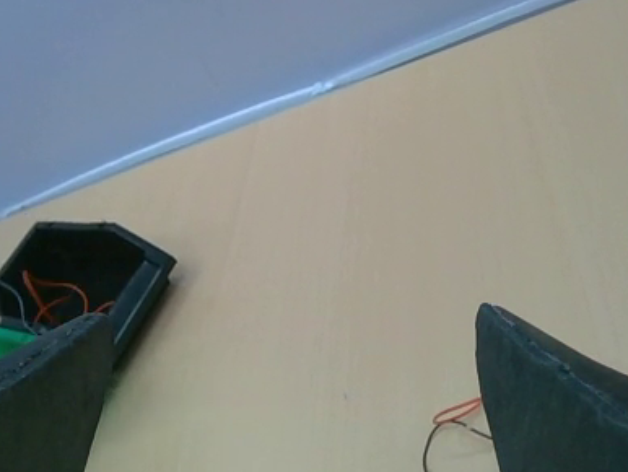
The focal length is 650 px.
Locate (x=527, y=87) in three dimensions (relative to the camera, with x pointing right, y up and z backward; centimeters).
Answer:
(18.5, 12.8, -55.5)

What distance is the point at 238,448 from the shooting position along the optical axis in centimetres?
46.1

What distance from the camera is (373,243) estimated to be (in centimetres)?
52.6

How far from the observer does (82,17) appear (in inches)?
27.74

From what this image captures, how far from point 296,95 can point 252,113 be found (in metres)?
0.060

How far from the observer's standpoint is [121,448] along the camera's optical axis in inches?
20.41

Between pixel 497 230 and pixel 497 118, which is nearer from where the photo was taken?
pixel 497 230

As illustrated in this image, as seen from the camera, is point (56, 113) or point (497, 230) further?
point (56, 113)

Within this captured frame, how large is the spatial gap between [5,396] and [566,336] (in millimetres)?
361

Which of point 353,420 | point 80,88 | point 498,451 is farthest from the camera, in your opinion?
point 80,88

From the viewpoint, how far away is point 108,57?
0.744 metres

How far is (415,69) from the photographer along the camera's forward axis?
0.654 meters

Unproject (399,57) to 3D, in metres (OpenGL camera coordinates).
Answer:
(0.091, 0.190, -0.689)

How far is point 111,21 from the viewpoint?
0.705 metres

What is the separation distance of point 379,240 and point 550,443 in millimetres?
425

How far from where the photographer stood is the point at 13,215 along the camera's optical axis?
3.035 ft

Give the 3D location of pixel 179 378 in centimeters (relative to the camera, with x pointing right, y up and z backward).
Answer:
(-11.2, -11.9, -53.6)

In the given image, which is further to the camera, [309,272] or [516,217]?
[309,272]

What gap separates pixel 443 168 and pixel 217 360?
24.7 cm

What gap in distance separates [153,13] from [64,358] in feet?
2.107

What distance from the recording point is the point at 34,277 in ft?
2.172

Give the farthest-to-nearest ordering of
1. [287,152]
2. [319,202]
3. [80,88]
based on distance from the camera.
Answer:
[80,88] → [287,152] → [319,202]

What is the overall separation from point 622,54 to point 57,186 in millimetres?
733
